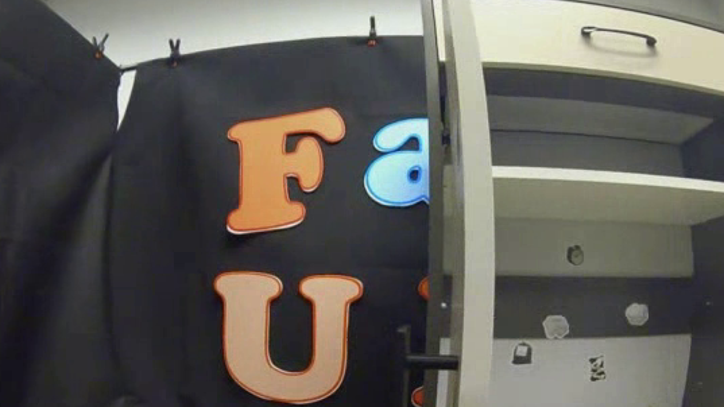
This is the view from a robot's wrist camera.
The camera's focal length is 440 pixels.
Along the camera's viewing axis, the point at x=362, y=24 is 118.8 centimeters out.
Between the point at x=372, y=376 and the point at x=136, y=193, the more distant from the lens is the point at x=136, y=193.
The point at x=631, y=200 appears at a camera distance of 55.1 centimeters.
